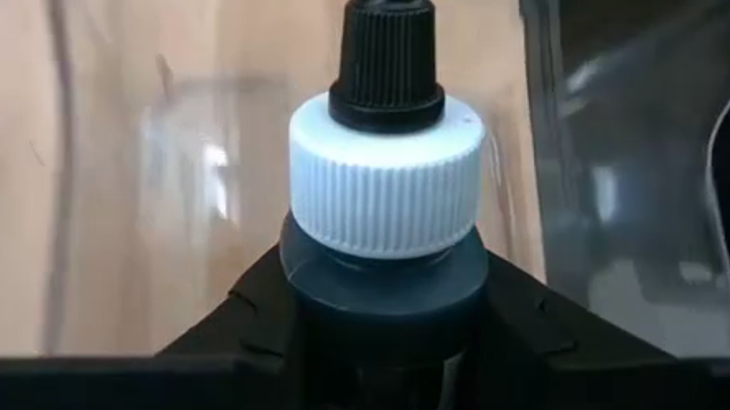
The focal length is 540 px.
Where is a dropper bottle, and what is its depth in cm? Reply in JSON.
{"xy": [383, 256], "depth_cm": 7.2}
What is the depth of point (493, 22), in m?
0.244
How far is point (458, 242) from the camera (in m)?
0.079
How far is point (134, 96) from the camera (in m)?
0.189
